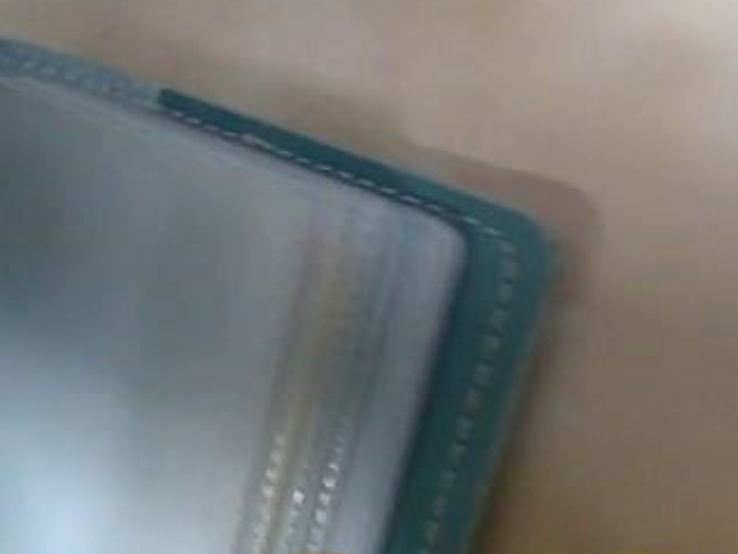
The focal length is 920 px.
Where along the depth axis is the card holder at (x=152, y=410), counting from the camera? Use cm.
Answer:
approx. 11.5 centimeters
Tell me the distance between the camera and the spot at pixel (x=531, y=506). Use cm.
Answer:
approx. 9.8 centimeters
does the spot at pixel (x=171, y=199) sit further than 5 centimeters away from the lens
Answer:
yes
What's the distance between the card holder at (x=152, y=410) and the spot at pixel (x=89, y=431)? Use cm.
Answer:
approx. 1.1 centimeters
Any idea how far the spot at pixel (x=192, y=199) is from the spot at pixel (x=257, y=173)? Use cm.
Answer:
approx. 1.0 centimeters
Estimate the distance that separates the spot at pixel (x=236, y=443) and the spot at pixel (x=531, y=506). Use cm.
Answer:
approx. 3.5 centimeters
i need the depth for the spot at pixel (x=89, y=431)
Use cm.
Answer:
approx. 12.1 centimeters
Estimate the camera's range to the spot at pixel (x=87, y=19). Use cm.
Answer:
approx. 12.9 centimeters
